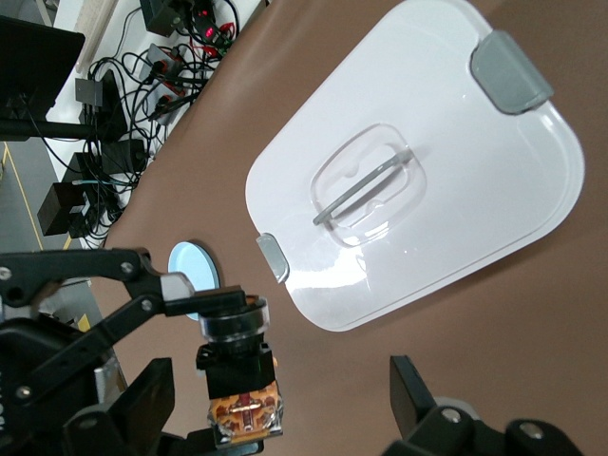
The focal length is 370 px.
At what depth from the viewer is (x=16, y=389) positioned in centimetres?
14.8

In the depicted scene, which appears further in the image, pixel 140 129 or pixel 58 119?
pixel 58 119

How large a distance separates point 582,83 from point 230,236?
1.963 ft

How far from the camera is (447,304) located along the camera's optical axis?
1.596ft

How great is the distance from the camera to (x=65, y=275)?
0.155 m

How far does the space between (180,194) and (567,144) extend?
2.450 feet

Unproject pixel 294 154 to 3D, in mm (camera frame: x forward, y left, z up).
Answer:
(421, 13, 86)

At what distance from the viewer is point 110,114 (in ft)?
3.196

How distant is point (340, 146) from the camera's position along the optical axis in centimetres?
38.2

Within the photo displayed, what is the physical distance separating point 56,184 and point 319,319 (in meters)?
1.011

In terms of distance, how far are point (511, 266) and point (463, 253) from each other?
16.0 centimetres

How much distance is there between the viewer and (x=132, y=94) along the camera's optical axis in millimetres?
921

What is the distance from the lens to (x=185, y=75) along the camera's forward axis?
782 millimetres

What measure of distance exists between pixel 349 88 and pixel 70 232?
3.814 ft

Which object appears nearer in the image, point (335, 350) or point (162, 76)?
point (335, 350)

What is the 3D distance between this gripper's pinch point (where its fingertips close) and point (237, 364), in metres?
0.024

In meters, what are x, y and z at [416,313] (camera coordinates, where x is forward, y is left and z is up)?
(0.515, -0.155, -0.119)

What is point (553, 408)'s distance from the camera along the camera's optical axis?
0.427 m

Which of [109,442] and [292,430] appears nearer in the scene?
[109,442]

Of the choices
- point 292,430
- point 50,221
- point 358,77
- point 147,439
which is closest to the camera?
point 147,439

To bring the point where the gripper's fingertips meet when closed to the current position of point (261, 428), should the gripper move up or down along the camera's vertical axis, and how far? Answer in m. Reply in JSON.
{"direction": "down", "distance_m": 0.037}

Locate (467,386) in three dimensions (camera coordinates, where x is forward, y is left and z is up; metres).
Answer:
(0.484, -0.214, -0.208)

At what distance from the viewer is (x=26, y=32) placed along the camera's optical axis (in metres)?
0.708

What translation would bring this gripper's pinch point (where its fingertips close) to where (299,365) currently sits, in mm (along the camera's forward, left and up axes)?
(510, 1, -190)

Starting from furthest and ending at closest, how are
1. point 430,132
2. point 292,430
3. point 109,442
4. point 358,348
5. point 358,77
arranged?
1. point 292,430
2. point 358,348
3. point 358,77
4. point 430,132
5. point 109,442

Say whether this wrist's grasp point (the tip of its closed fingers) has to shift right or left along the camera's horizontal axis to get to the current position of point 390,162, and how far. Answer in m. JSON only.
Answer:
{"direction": "right", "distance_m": 0.084}

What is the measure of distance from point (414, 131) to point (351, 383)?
0.441 metres
